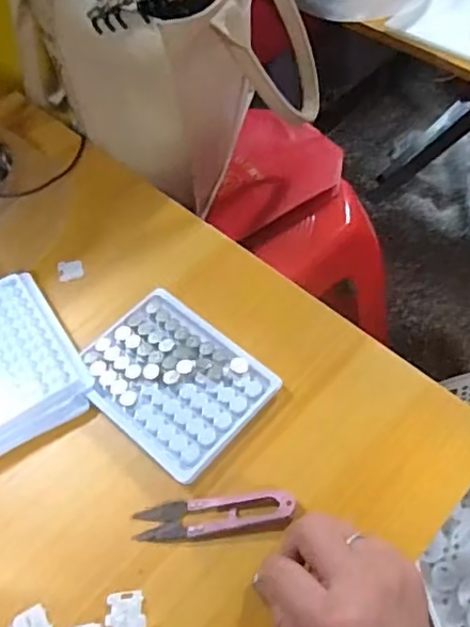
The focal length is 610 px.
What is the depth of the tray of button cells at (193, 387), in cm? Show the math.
Edges: (112, 325), (236, 437)
Real size ~ 12.0 cm
Size in the image = sqrt((236 - 112)**2 + (437 - 325)**2) = 167 px
Distance = focal length * real size / size in the image = 610 * 12.0 / 167 = 43.8 cm
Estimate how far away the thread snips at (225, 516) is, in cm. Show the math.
Edges: (134, 520), (296, 501)
Real size ~ 10.4 cm
Size in the image = sqrt((296 - 134)**2 + (520 - 501)**2) = 163 px
Distance = focal length * real size / size in the image = 610 * 10.4 / 163 = 38.9 cm
